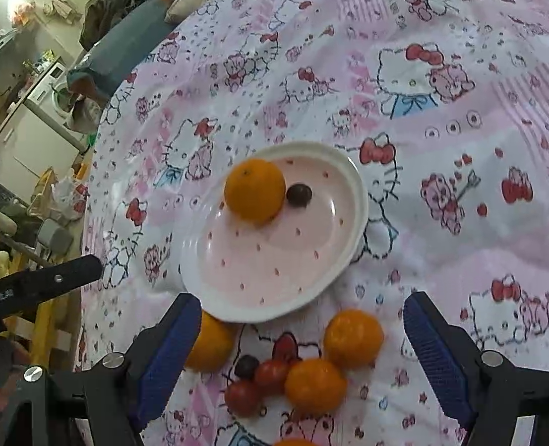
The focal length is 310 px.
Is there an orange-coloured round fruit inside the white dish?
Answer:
Yes, there is.
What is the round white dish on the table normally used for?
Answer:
It is normally used for holding or serving food.
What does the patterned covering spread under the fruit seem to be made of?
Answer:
It seems to be made of fabric.
Please report the distance between the lens and the spot at x=194, y=261. Roughly is fine.
Answer:
32 cm.
How much distance separates the camera from the spot at x=264, y=278? Roughly is fine.
Answer:
29 cm.
Which is nearer to the camera, would you say: the spot at x=96, y=309 or the dark grape at x=298, y=194?
Answer:
The dark grape at x=298, y=194.
How far from the camera would you say the spot at x=67, y=69 is? Roughly is fine.
Answer:
223 cm.
